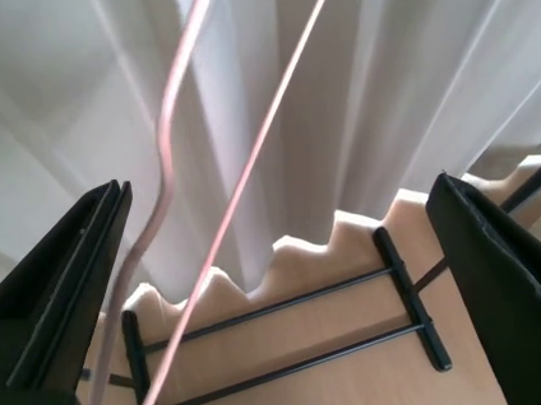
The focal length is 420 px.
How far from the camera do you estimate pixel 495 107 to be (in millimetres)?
916

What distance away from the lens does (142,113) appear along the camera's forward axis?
591mm

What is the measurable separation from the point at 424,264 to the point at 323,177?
51.6 centimetres

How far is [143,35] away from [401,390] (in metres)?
1.008

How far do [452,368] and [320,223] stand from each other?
50.0 centimetres

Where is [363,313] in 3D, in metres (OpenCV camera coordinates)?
(0.252, 0.304, 1.152)

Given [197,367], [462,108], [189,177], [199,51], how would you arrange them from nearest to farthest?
[199,51]
[189,177]
[462,108]
[197,367]

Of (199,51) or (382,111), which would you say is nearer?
(199,51)

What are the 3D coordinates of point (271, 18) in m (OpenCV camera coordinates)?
(0.001, -0.242, 0.556)

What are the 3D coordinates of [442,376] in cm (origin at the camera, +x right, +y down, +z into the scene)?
(43.5, 44.3, 107.7)

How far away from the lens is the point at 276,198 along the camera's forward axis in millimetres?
970

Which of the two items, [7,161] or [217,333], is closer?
[7,161]

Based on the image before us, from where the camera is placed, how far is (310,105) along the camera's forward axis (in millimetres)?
690

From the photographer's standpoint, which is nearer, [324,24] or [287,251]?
[324,24]

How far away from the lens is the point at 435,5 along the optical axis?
605 mm

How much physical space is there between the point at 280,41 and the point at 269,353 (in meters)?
0.813

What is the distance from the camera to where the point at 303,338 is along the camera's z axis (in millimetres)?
1128

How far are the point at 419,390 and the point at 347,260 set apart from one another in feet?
1.239

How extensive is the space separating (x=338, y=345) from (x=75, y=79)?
0.912 meters

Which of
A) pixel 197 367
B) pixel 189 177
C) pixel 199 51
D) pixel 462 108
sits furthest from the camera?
pixel 197 367

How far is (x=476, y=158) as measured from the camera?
1093 mm

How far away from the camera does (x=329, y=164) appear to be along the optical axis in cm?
83.5

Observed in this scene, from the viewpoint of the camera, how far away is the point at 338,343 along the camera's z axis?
3.668 ft
